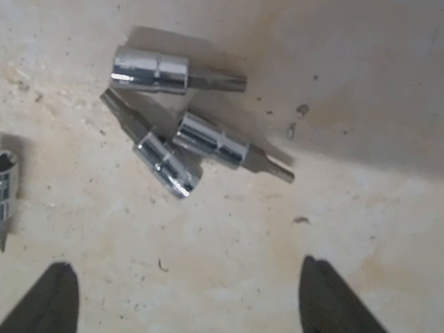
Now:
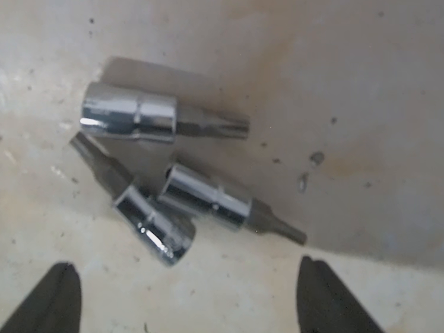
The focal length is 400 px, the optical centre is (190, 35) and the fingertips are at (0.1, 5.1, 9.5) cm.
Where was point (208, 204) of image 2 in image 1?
[213, 145]
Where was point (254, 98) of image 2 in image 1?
[251, 59]
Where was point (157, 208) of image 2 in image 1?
[171, 151]
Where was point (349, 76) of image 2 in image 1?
[327, 40]
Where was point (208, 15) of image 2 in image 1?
out of view
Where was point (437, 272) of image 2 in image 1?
[403, 207]
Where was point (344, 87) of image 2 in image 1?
[324, 49]
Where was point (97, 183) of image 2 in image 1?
[121, 131]
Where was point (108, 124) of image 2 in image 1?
[134, 78]
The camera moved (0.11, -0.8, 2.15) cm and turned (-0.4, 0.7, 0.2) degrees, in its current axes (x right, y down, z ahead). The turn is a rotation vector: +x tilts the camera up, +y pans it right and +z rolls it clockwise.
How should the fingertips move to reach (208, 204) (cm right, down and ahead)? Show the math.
Match in image 1: (213, 145)
Lens distortion: small
Corrected for the turn = (213, 145) rotated by (0.4, -0.7, -0.2) degrees = (208, 142)
Parallax in y = 142 - 204 = -62 px
Pixels from centre = 142 - 35 = 107 px
Depth = (focal length * move down - pixels from centre * move ahead) / parallax = (400 * (-0.8) - 107 * 2.15) / (-62) = (-320 - 230.05) / (-62) = -550.05 / (-62) = 8.9 cm
Right of the camera ~ 0.4 cm
Down from the camera ~ 3.5 cm
From the fingertips = (right, down, depth) - fingertips = (0.4, 3.5, 8.9) - (0.1, 5.1, 9.5) = (0.3, -1.6, -0.6) cm
Between the fingers? maybe
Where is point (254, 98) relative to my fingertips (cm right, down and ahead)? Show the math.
Match in image 1: (251, 59)
Lens distortion: small
Corrected for the turn = (251, 59) rotated by (0.4, -0.7, -0.2) degrees = (246, 56)
Parallax in y = 56 - 98 = -42 px
Pixels from centre = 56 - 35 = 21 px
Depth = (focal length * move down - pixels from centre * move ahead) / parallax = (400 * (-0.8) - 21 * 2.15) / (-42) = (-320 - 45.15) / (-42) = -365.15 / (-42) = 8.7 cm
Right of the camera = (x - centre x) * depth / focal length = (254 - 190) * 8.7 / 400 = 1.4 cm
Down from the camera = (y - centre y) * depth / focal length = (98 - 35) * 8.7 / 400 = 1.4 cm
From the fingertips = (right, down, depth) - fingertips = (1.4, 1.4, 8.7) - (0.1, 5.1, 9.5) = (1.3, -3.7, -0.8) cm
Between the fingers? no
